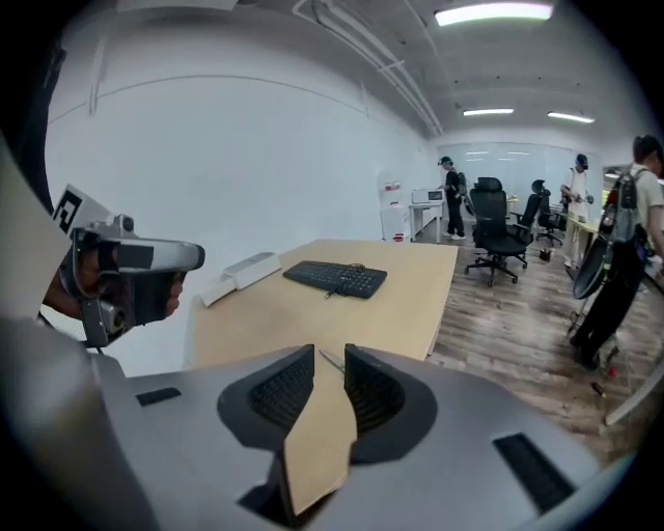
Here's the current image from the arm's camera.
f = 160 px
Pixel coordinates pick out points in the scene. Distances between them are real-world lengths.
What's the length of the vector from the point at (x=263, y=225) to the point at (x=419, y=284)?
approximately 919 mm
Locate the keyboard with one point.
(x=336, y=275)
